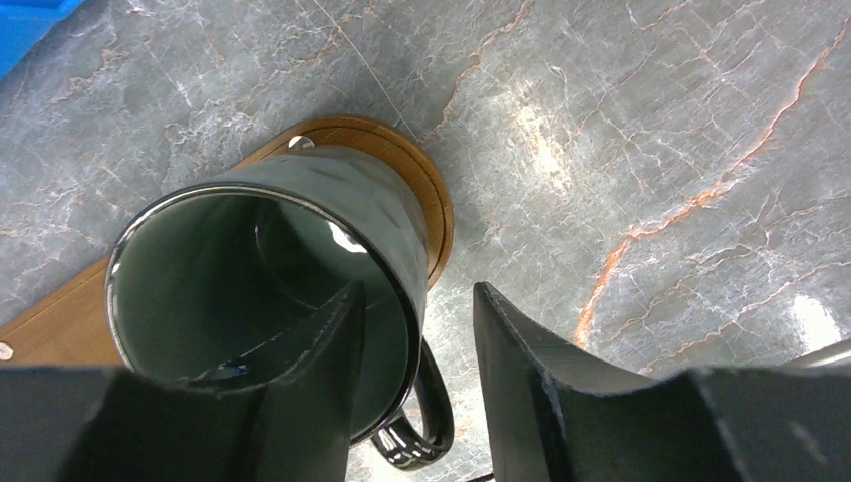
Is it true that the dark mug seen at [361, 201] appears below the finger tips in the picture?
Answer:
no
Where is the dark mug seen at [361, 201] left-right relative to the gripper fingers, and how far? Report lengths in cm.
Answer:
left: 1.6 cm
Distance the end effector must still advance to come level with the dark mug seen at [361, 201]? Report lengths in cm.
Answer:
approx. 0.6 cm
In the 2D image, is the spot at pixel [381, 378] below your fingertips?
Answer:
yes
